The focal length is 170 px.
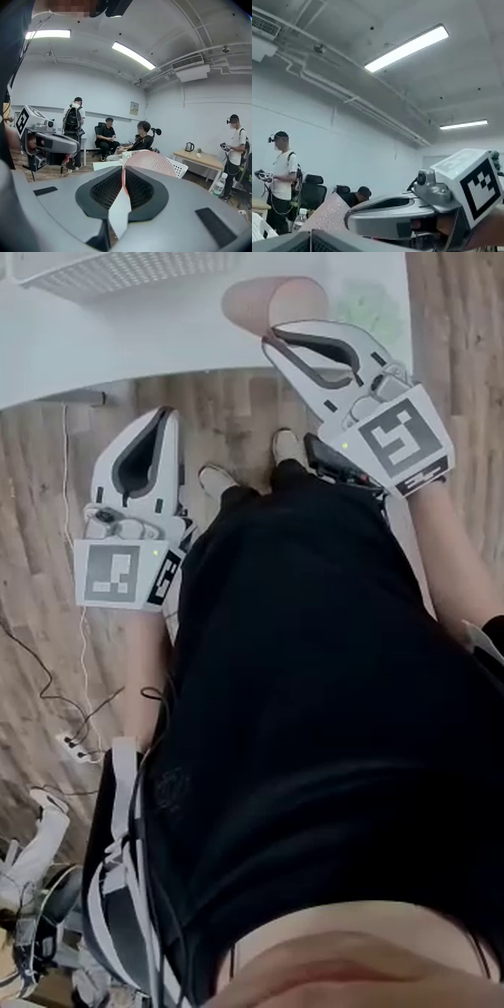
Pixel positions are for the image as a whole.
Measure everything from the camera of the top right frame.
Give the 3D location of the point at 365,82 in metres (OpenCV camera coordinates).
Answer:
(-0.277, -1.069, 4.154)

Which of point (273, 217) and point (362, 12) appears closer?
point (273, 217)

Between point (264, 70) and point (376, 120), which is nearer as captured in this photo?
point (264, 70)

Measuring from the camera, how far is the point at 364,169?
4108 mm

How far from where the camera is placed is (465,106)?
17.160 feet

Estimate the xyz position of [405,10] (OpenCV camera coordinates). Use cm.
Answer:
(54.2, -181.2, 259.8)

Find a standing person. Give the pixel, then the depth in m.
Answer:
(282, 181), 1.834 m

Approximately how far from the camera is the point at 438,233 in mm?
190

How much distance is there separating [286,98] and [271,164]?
1.262 metres

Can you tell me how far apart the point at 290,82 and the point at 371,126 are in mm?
2410

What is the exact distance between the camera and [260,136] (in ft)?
7.458

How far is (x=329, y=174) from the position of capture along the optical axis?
10.732ft

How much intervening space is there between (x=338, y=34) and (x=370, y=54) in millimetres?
816

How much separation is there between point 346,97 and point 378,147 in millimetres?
1850

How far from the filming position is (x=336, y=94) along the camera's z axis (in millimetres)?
3234

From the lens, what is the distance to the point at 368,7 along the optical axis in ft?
8.225

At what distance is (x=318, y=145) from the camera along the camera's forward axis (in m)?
3.164

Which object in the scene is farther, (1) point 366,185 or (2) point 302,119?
(1) point 366,185
